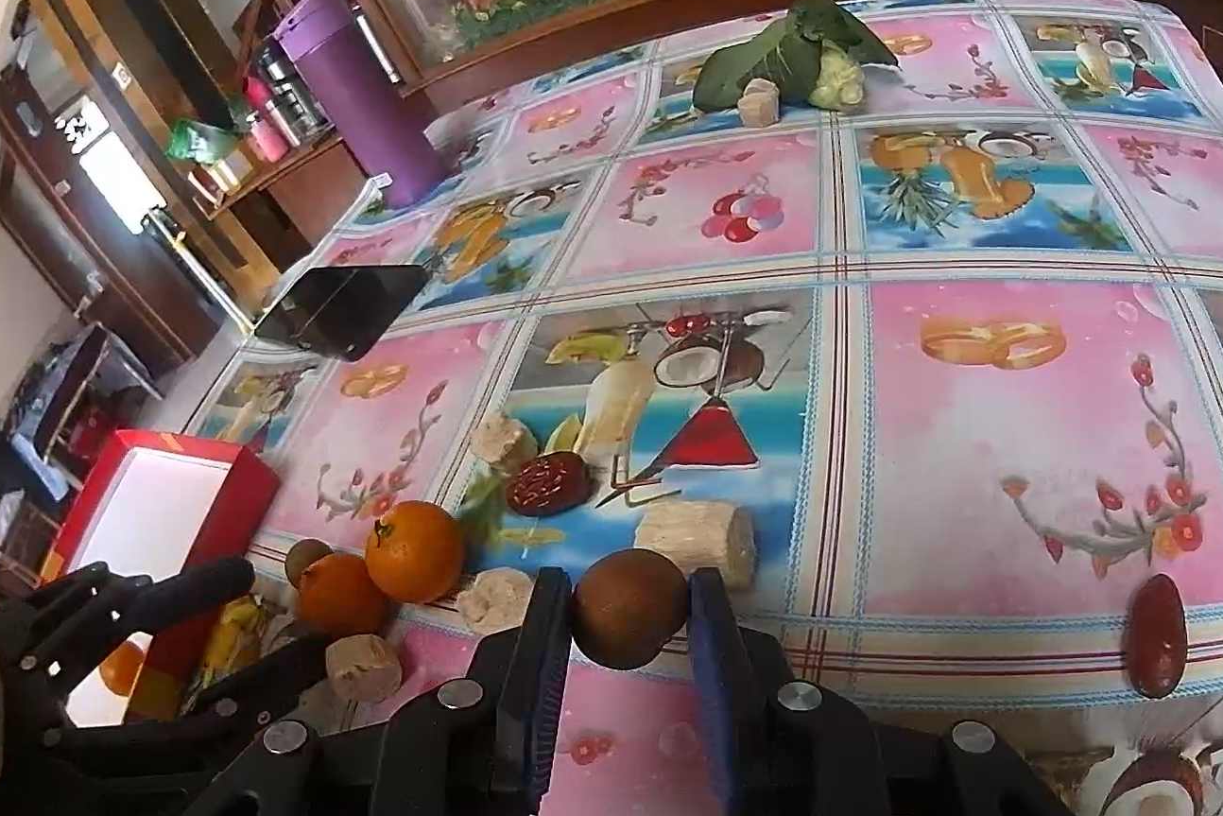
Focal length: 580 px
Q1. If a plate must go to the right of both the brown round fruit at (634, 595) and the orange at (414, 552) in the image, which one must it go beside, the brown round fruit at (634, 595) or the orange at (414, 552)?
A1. the brown round fruit

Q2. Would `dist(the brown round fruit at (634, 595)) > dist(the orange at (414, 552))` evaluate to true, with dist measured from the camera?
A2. no

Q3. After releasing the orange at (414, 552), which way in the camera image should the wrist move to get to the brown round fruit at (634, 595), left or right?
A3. right

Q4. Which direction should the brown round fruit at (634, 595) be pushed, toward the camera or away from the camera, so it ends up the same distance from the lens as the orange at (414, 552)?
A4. away from the camera

